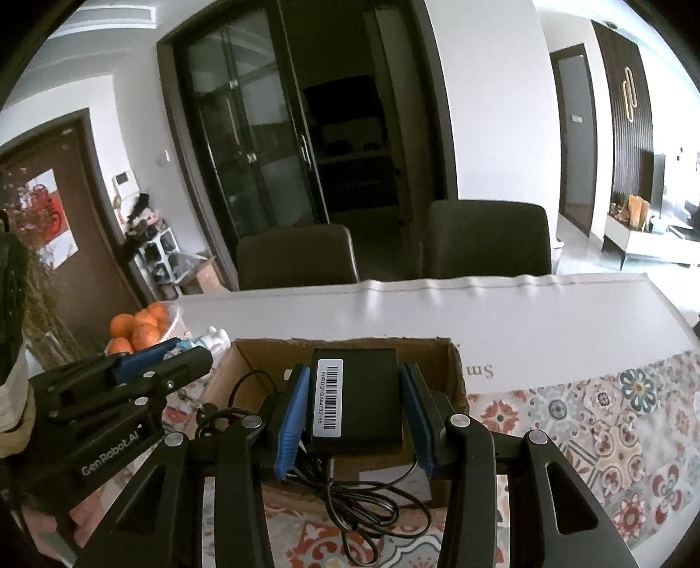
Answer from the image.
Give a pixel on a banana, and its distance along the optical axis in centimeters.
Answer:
This image doesn't seem to have a banana in it.
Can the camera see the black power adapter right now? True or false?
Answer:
True.
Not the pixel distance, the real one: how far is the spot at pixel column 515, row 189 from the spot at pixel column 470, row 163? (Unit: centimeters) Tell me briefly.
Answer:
approx 27.7 cm
